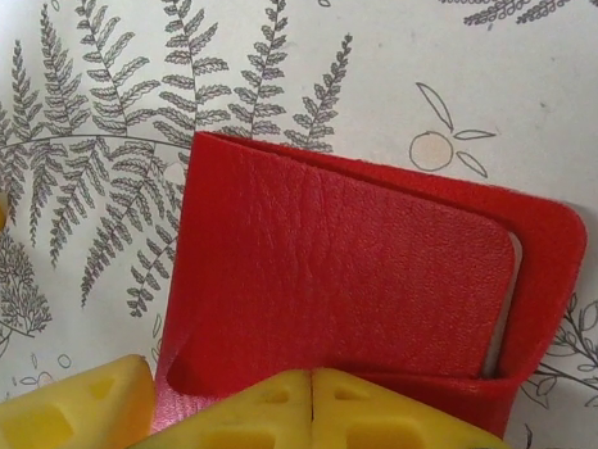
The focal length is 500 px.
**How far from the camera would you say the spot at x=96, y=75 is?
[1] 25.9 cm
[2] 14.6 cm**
[2]

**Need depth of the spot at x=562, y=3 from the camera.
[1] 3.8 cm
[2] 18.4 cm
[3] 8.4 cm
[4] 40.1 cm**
[3]

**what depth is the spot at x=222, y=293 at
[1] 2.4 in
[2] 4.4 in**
[2]

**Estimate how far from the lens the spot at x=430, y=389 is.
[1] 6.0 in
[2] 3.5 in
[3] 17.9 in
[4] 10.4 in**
[2]

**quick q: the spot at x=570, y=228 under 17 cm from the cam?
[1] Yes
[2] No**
[1]

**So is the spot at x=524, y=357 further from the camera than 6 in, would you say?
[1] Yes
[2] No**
[2]

